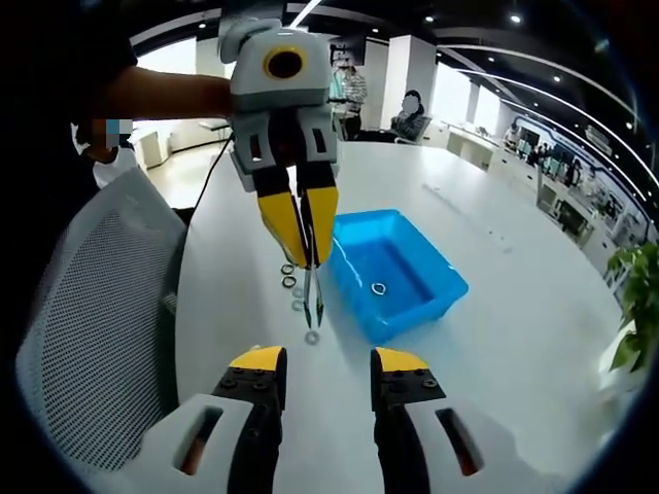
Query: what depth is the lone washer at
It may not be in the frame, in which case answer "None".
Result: ~8.3 in
